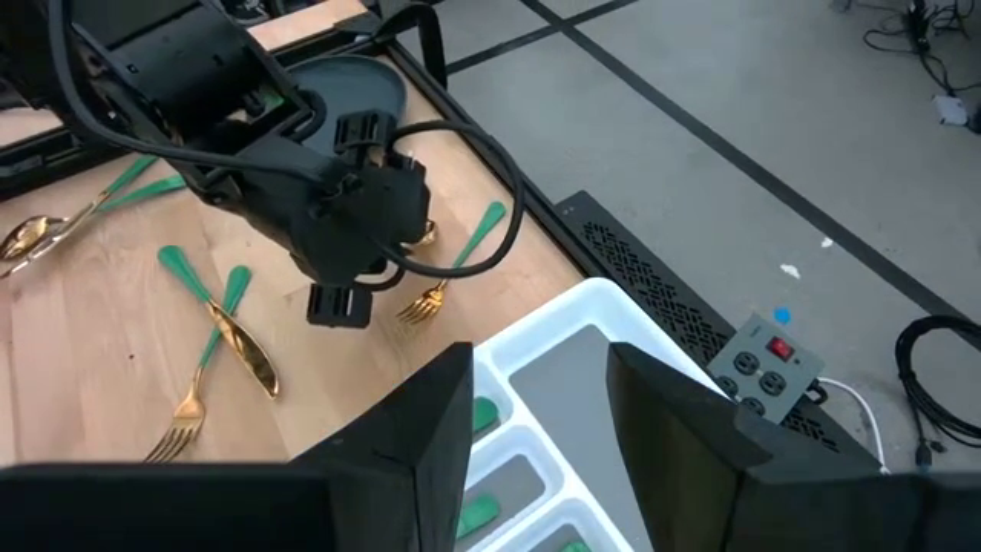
Determine whether the gold blade near (253, 358) is within 60 centimetres of the end-effector fingertips.
Answer:
yes
How far is the fingertip position from the fork near (420, 312) (cm)?
Answer:
36 centimetres
